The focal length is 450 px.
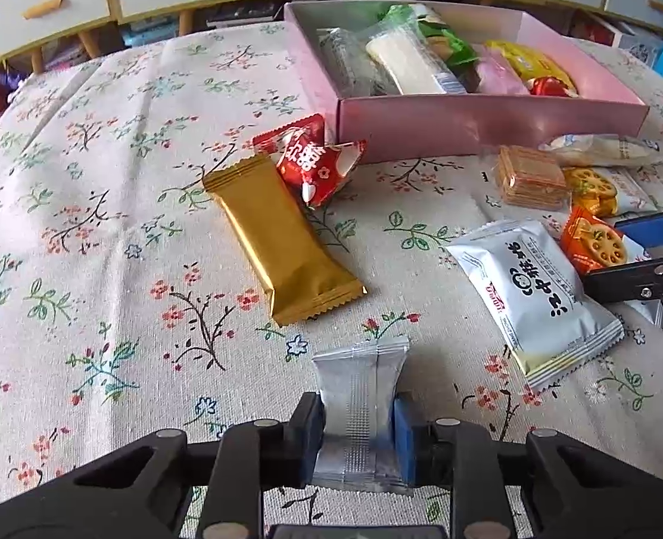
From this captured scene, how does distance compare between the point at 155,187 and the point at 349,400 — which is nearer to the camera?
the point at 349,400

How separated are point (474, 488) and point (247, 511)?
4.0 cm

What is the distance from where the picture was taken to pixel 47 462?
14.5 cm

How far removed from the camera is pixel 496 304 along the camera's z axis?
0.609 feet

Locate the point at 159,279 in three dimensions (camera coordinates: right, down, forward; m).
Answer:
(-0.084, 0.004, 0.205)

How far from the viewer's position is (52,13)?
2.701ft

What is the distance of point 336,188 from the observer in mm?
217

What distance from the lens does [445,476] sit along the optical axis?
0.301 feet

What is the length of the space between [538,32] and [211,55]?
31.8 centimetres

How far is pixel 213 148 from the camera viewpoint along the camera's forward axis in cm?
27.1

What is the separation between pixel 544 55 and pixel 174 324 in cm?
40.7

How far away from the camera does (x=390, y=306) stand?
0.194 meters

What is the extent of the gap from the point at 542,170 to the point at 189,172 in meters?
0.209

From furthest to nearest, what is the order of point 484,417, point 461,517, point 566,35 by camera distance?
1. point 566,35
2. point 484,417
3. point 461,517

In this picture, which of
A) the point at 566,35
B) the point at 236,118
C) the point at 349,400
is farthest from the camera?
the point at 566,35

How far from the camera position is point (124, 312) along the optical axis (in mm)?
192

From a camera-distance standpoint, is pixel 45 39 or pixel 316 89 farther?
pixel 45 39

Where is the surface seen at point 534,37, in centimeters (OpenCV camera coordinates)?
(20.0, -24.0, 37.3)

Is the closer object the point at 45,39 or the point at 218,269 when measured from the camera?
the point at 218,269

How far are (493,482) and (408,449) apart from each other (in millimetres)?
32

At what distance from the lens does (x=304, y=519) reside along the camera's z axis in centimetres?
13.6

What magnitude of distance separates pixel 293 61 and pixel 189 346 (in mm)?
266

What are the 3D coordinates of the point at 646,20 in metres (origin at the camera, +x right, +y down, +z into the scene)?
(1.022, -0.861, 1.024)
